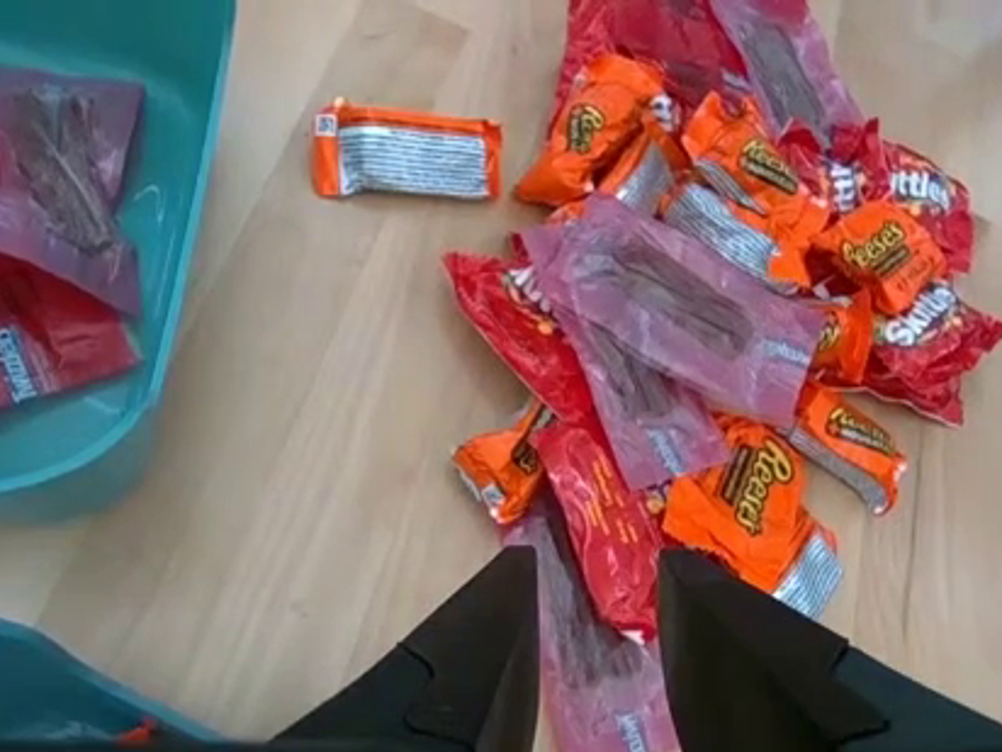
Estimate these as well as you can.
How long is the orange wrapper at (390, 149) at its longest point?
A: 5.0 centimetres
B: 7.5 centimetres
B
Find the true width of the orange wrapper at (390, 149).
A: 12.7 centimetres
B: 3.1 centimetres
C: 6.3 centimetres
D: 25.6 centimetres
B
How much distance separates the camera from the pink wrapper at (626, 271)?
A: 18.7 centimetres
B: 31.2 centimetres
B
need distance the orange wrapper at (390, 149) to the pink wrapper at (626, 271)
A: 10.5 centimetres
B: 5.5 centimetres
A
